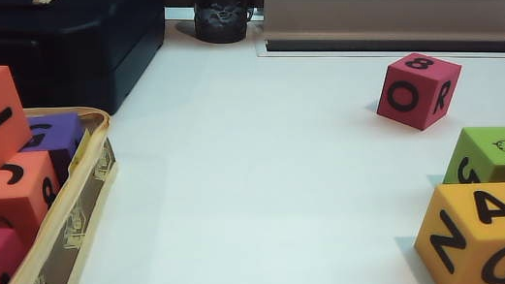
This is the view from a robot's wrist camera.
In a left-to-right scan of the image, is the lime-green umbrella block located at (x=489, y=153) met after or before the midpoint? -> after
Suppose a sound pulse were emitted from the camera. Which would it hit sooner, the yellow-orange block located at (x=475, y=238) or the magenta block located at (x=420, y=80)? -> the yellow-orange block
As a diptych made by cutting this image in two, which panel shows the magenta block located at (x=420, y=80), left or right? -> right
